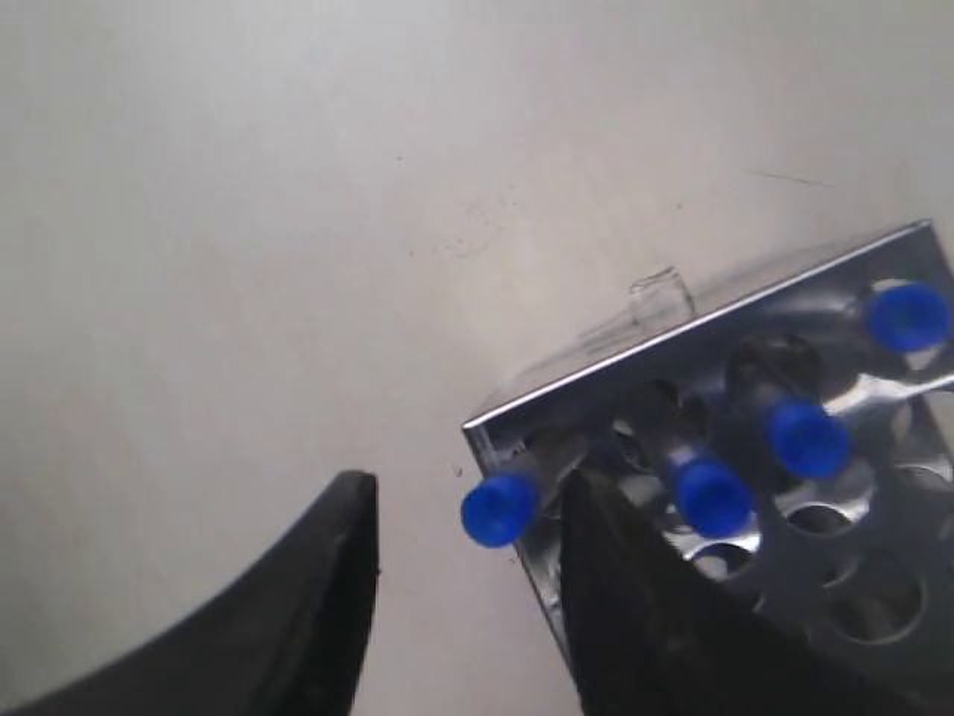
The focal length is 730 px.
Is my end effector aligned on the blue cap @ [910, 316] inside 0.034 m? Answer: No
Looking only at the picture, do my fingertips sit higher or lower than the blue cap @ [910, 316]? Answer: In the picture, the fingertips appear lower than the blue cap @ [910, 316].
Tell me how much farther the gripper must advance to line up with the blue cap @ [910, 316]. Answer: The blue cap @ [910, 316]: 0.016 m.
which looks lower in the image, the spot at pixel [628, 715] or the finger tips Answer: The spot at pixel [628, 715] is lower in the image.
